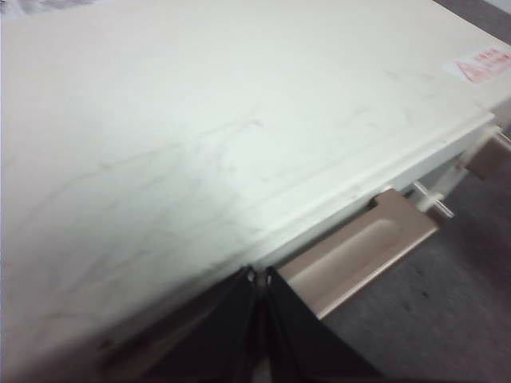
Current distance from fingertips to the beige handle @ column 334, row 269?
27 millimetres
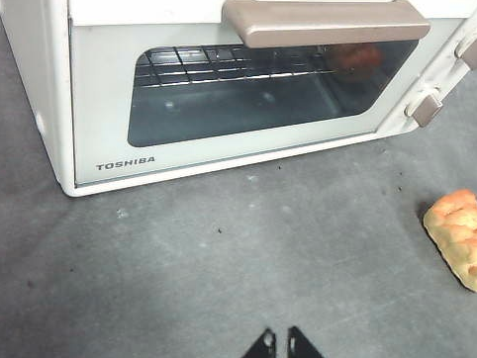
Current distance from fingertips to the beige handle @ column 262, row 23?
162 millimetres
